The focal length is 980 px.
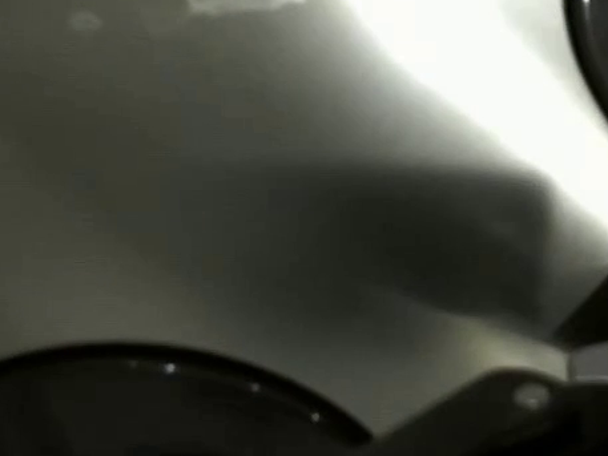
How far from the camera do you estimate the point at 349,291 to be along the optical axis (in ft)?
0.506

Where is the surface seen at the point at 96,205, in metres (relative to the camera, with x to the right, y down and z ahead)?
(-0.029, -0.003, 0.151)

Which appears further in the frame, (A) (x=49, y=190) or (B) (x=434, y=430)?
(A) (x=49, y=190)

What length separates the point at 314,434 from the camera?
0.159 metres

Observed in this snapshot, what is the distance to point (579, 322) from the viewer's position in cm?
15.9

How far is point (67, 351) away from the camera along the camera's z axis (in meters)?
0.155

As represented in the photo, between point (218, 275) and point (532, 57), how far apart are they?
59 millimetres

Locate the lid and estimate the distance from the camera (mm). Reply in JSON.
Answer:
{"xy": [67, 104], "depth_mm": 149}

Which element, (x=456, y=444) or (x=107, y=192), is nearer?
(x=456, y=444)

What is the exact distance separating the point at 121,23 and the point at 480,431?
0.257 feet

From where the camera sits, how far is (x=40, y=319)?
0.503 ft

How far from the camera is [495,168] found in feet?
0.492

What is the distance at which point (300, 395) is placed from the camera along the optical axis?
158 millimetres

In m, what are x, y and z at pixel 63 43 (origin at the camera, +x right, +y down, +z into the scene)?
(-0.033, -0.026, 0.147)

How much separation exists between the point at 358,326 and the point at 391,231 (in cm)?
1.6

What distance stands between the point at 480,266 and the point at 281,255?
0.031 m

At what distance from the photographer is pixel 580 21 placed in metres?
0.150
